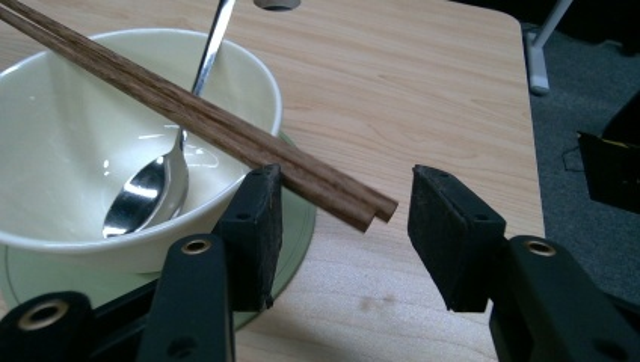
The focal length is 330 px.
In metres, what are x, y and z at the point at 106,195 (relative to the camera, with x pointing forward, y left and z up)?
(0.171, 0.112, -0.008)

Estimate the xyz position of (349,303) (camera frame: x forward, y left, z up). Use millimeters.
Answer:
(157, -14, -59)

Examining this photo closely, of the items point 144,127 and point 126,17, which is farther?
point 126,17

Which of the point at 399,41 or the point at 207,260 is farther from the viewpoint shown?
the point at 399,41

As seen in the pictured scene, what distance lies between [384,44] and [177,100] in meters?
0.232

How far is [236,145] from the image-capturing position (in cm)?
10.6

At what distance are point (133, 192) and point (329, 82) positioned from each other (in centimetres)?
16.8

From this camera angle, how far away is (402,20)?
0.331m

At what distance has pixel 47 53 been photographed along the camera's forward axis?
146mm

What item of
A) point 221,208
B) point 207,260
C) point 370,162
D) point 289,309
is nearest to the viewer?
point 207,260

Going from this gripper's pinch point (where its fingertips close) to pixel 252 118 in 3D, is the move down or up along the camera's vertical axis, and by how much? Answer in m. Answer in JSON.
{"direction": "up", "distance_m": 0.038}

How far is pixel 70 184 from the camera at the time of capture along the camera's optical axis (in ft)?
0.517

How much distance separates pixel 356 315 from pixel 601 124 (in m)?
1.591

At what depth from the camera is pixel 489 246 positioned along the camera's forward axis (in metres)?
0.071

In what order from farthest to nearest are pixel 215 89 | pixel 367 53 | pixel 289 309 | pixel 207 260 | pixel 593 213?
pixel 593 213
pixel 367 53
pixel 215 89
pixel 289 309
pixel 207 260

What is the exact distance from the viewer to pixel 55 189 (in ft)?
0.490

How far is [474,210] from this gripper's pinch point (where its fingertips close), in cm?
4.6

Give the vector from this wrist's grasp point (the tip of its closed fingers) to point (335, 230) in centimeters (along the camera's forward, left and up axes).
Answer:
(6.9, 0.0, -2.1)

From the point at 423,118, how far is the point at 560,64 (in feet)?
5.704

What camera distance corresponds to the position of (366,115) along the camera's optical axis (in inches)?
9.42

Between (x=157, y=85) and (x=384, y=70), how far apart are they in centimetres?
19.8

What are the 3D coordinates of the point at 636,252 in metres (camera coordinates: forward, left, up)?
(0.935, -0.907, -0.206)

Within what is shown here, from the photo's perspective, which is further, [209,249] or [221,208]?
[221,208]

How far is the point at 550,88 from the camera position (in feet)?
4.610

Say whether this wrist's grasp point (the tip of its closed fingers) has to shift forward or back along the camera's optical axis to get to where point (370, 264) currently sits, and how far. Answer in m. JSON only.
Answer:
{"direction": "forward", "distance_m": 0.057}

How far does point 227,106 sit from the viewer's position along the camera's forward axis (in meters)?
0.176

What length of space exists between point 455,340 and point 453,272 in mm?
96
